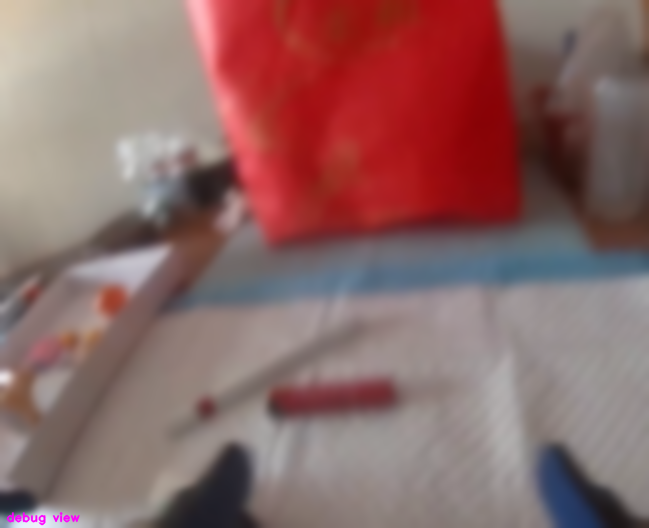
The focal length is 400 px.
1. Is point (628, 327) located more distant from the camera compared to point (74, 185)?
Nope.
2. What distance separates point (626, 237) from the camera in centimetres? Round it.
Around 29 cm.
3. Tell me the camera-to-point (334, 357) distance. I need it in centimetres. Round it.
Around 27 cm.
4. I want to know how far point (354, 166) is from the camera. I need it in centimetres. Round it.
Around 34 cm.
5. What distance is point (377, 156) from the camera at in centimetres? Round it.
Around 33 cm.
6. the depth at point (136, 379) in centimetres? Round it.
Around 31 cm.
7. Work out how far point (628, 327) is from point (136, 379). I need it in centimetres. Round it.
Around 39 cm.
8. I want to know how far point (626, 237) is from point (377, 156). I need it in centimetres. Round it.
Around 24 cm.
